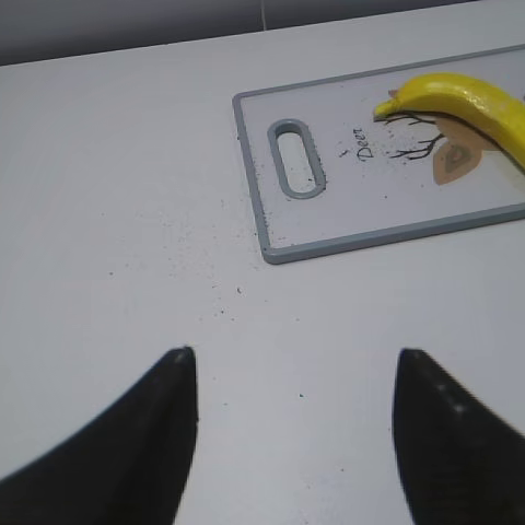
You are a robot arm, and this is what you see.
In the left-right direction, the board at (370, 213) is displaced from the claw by 6.7 cm right.
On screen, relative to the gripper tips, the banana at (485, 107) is higher.
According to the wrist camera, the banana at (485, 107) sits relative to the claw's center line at 1.9 cm up.
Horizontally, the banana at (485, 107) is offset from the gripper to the right.
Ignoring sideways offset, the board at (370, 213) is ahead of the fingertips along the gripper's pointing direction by 32.9 cm.
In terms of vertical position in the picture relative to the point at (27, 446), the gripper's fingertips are further up.
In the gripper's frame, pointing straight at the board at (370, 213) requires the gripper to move down.
